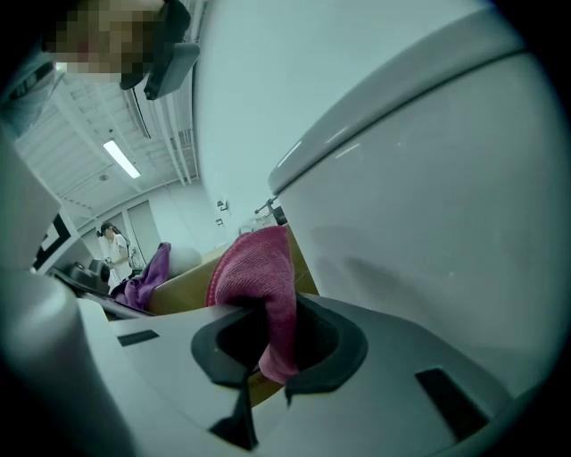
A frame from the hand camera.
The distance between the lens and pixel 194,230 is 3284 mm.
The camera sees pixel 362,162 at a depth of 67 mm.
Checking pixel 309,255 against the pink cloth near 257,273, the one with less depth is the pink cloth near 257,273.
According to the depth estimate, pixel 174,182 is 3156 mm from the camera.
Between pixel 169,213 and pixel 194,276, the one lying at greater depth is pixel 169,213.
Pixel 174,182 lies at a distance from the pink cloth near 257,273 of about 4511 mm.
